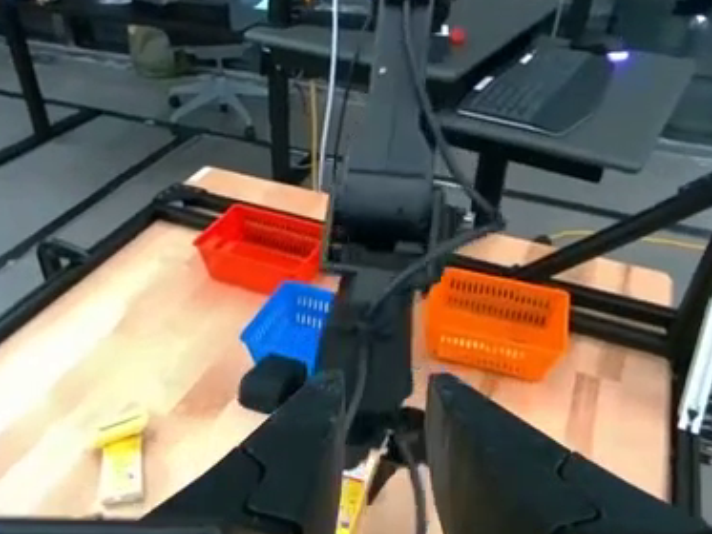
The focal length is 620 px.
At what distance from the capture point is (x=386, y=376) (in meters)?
0.38

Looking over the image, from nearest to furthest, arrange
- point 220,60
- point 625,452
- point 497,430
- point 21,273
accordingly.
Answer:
point 497,430 < point 625,452 < point 21,273 < point 220,60

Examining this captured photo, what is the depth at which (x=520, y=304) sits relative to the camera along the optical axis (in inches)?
29.49

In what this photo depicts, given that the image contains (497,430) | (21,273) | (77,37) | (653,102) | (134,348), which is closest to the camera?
(497,430)

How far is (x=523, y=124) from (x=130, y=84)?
342.8cm

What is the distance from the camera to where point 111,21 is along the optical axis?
7.416 ft

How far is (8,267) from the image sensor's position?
7.468ft

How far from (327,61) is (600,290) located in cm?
68.6

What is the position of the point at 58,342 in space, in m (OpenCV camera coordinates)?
(-0.352, 0.089, 0.706)

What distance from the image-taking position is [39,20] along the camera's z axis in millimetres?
4559

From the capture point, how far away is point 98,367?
2.226 ft

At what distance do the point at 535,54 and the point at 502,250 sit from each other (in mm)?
662

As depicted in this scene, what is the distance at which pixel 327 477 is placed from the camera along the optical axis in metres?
0.08

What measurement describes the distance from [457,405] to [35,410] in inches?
25.57

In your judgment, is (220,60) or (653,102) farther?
(220,60)

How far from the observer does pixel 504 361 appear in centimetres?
68.4

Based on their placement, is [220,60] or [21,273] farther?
[220,60]

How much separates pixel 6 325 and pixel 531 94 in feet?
3.17

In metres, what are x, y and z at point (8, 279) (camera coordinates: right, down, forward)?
(-1.291, 0.046, 2.219)

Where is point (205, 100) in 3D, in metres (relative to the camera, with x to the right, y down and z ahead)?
(-0.848, -0.933, 3.454)

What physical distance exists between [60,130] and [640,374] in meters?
3.33

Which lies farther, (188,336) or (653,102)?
(653,102)

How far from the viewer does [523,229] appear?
257.7 centimetres
